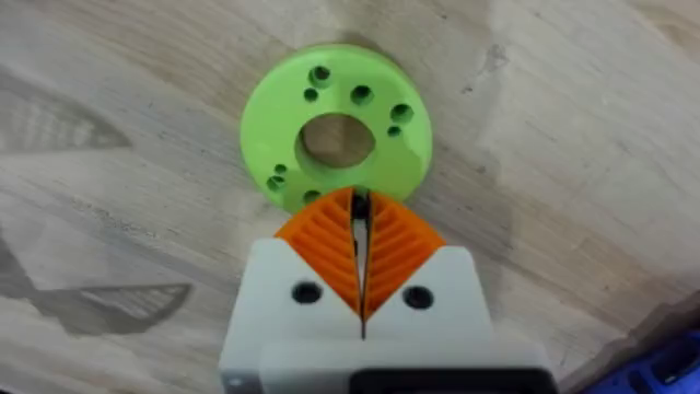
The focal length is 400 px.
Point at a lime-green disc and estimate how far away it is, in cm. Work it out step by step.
Pixel: (341, 80)
Edge pixels: (241, 136), (428, 115)
Size in the image = sqrt((428 - 241)**2 + (136 - 115)**2) = 188 px
Physical size ~ 9.2 cm
Distance = focal length * physical size / size in the image = 400 * 9.2 / 188 = 19.6 cm
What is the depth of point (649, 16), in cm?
17.5
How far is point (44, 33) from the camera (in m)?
0.179
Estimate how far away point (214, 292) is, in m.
0.260
